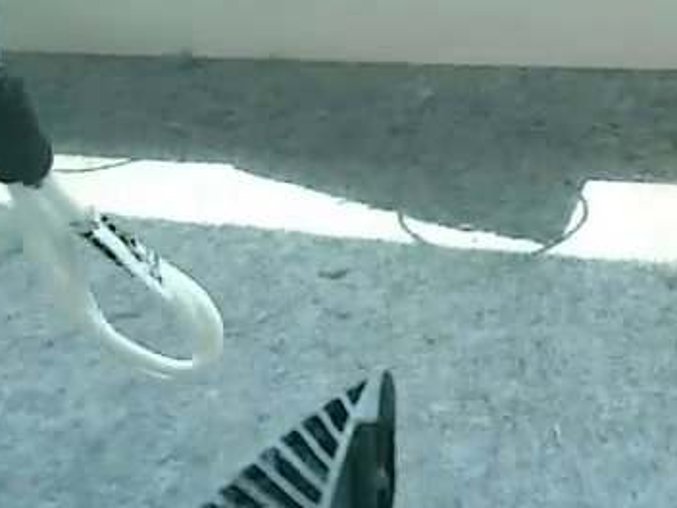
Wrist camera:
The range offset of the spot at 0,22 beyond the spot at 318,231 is 0.168 meters.
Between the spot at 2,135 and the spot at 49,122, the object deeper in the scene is the spot at 49,122.
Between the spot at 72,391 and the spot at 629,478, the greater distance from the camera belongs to the spot at 72,391.
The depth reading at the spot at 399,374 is 0.361 meters.
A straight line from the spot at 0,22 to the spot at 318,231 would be 0.303 meters long.
